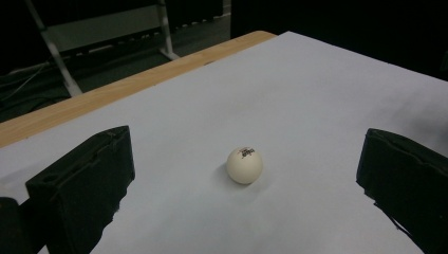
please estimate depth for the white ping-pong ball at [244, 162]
approx. 23.6 centimeters
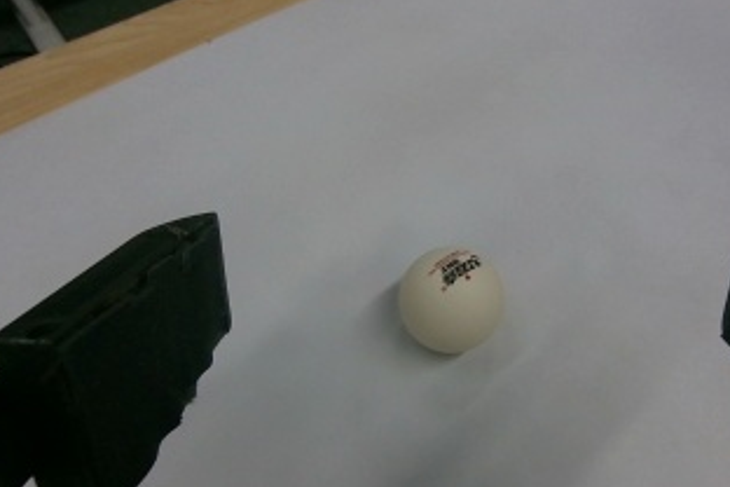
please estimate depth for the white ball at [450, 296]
approx. 17.8 centimeters
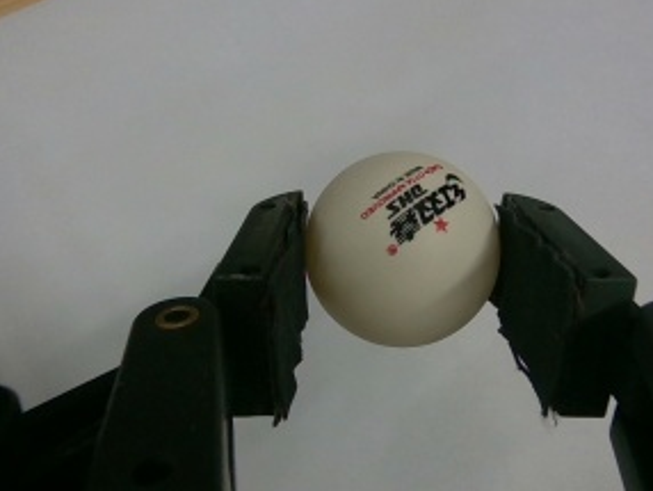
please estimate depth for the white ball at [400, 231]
approx. 8.0 centimeters
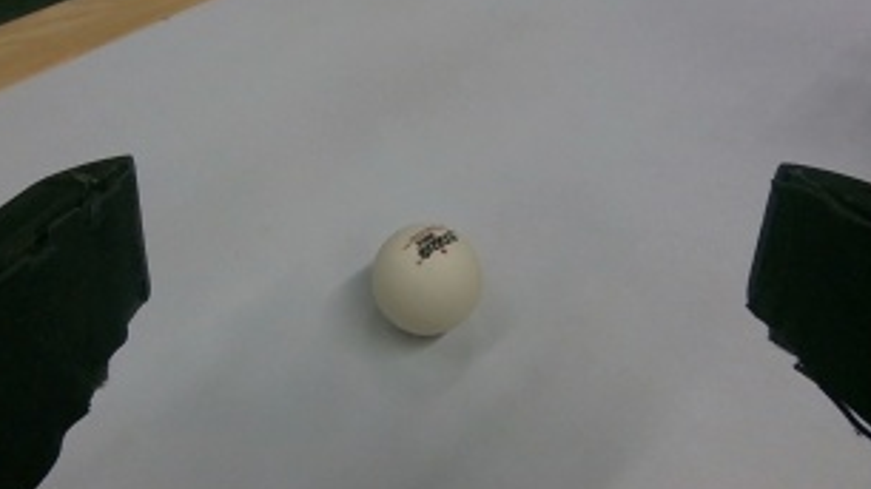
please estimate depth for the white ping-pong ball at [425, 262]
approx. 20.9 centimeters
